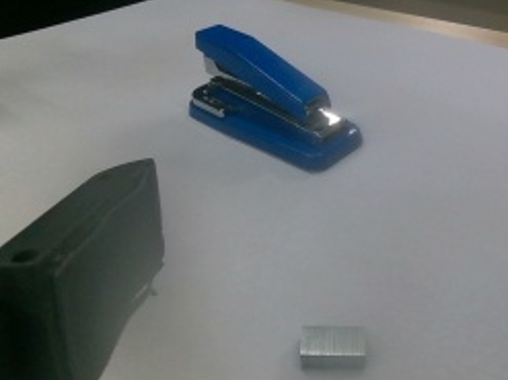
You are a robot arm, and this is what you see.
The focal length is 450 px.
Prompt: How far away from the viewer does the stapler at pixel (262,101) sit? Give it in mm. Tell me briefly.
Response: The range from the camera to the stapler at pixel (262,101) is 297 mm.

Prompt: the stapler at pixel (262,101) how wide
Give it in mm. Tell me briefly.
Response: The stapler at pixel (262,101) measures 56 mm across.

